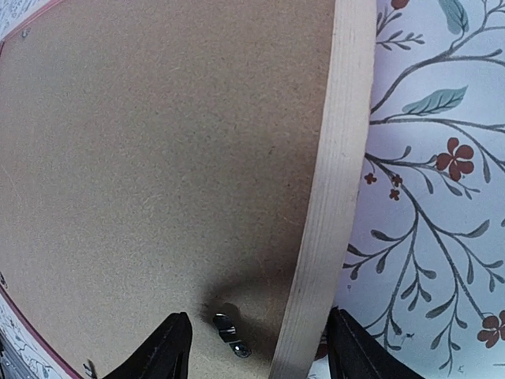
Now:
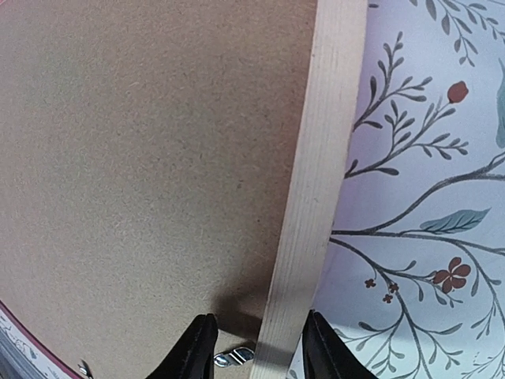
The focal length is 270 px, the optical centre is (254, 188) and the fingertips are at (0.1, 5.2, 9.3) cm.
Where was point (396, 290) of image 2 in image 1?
[400, 183]
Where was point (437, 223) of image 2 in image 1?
[418, 105]
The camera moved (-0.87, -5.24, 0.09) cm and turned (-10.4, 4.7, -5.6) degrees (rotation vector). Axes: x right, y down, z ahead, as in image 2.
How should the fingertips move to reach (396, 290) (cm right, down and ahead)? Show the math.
In image 1: (400, 183)
Lens distortion: too large to triangulate
Depth by eye ≈ 8.9 cm
Right of the camera ≈ 5.5 cm
Down from the camera ≈ 4.0 cm
From the fingertips = (right, down, depth) − fingertips = (5.5, 4.0, 8.9) − (0.1, 5.2, 9.3) = (5.4, -1.2, -0.4) cm
Between the fingers? no
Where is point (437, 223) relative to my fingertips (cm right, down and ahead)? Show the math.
In image 1: (418, 105)
Lens distortion: too large to triangulate
Depth by eye ≈ 8.1 cm
Right of the camera ≈ 6.6 cm
Down from the camera ≈ 1.3 cm
From the fingertips = (right, down, depth) − fingertips = (6.6, 1.3, 8.1) − (0.1, 5.2, 9.3) = (6.5, -3.9, -1.2) cm
Between the fingers? no
